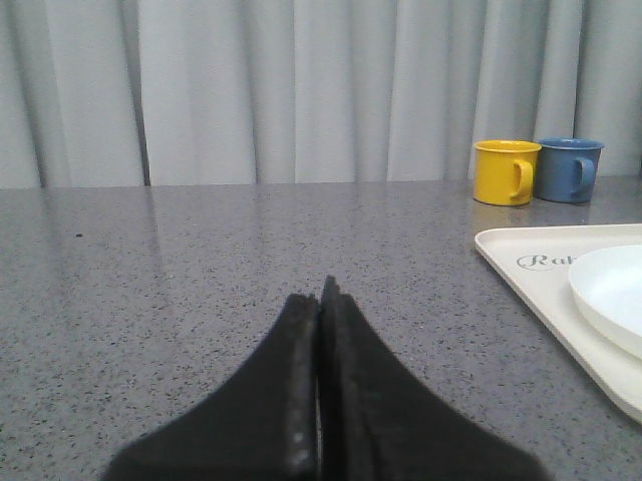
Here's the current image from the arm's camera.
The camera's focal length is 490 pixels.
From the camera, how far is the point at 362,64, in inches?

about 26.8 inches

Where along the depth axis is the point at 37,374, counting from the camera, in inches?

about 11.2 inches

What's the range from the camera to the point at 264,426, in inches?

about 2.5 inches

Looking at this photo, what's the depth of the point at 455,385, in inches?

about 10.6 inches

